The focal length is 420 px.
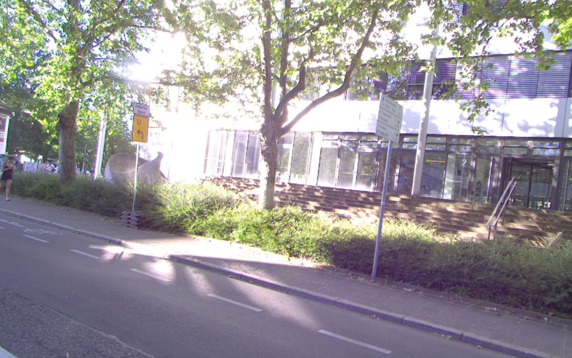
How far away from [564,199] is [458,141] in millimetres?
5639

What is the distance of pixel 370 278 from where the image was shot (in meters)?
8.60

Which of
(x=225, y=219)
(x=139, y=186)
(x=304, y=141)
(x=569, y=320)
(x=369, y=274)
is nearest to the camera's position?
(x=569, y=320)

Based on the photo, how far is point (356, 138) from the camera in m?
28.2

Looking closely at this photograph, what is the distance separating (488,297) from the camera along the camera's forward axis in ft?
24.3

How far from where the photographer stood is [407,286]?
26.7ft

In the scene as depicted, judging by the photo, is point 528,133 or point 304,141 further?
point 304,141

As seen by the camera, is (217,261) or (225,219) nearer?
(217,261)

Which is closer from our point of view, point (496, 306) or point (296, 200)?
point (496, 306)

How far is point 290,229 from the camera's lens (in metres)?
10.5

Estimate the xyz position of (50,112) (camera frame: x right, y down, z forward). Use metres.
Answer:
(-8.77, -2.38, 16.82)

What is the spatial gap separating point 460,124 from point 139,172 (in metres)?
14.7

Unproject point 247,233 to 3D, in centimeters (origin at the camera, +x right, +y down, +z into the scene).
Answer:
(-96, 134, 1079)

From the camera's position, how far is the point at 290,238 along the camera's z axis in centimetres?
1003

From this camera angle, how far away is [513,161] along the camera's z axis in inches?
772

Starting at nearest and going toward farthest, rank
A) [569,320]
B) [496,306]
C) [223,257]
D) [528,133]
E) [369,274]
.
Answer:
[569,320] → [496,306] → [369,274] → [223,257] → [528,133]

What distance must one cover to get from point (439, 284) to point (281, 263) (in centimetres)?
342

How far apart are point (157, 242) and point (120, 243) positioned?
2.70ft

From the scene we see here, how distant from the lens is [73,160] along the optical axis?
684 inches

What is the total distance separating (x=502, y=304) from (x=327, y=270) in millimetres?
3568

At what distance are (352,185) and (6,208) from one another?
617 inches

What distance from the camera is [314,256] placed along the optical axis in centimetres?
958

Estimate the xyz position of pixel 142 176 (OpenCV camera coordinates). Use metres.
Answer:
(-5.10, -0.07, 15.66)
